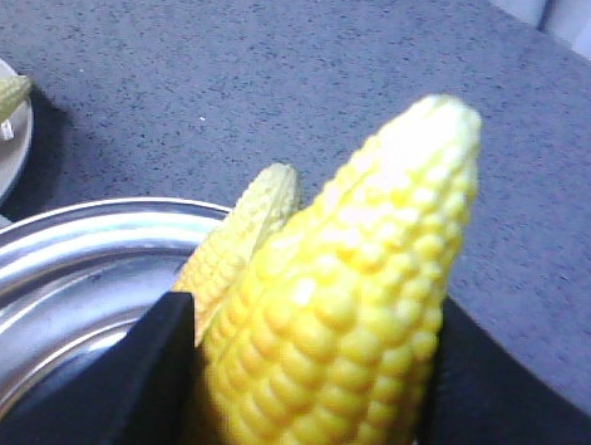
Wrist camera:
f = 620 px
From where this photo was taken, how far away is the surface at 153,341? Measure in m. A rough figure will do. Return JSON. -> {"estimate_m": 0.10}
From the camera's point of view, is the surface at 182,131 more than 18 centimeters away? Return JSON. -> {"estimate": true}
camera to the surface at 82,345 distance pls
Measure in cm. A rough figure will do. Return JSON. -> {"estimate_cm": 30}
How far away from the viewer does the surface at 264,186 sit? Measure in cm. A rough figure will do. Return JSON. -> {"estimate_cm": 24}
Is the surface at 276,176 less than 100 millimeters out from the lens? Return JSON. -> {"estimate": false}
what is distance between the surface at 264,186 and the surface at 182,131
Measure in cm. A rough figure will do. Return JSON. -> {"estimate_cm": 24}
